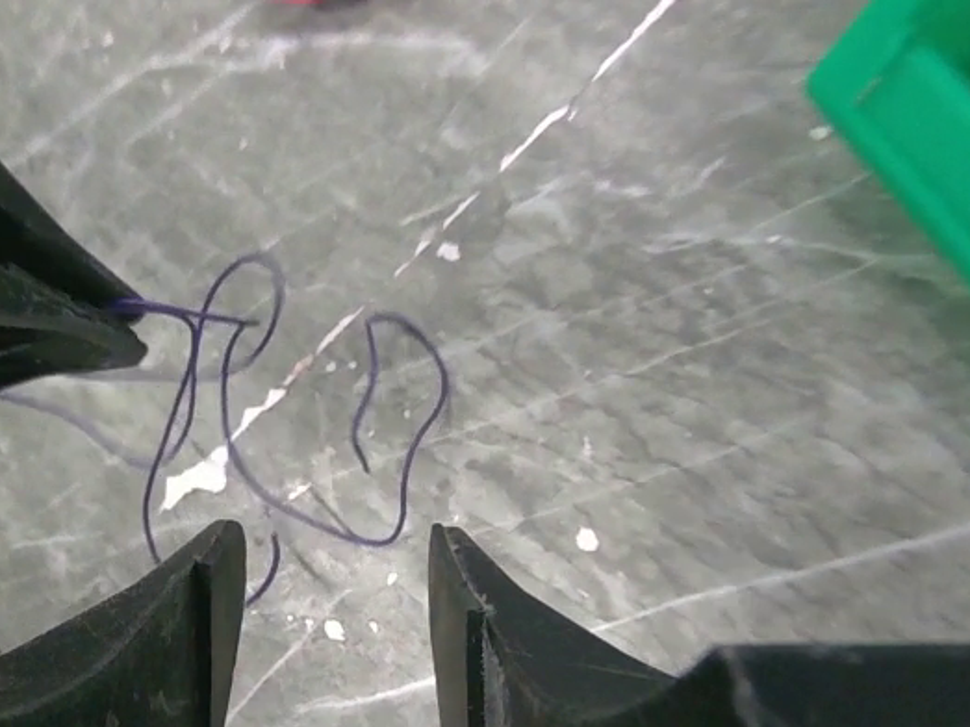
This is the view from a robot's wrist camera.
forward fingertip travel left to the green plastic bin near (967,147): 9.8 centimeters
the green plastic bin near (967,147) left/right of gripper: right
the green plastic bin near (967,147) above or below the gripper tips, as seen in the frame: above
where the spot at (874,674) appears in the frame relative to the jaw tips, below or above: below
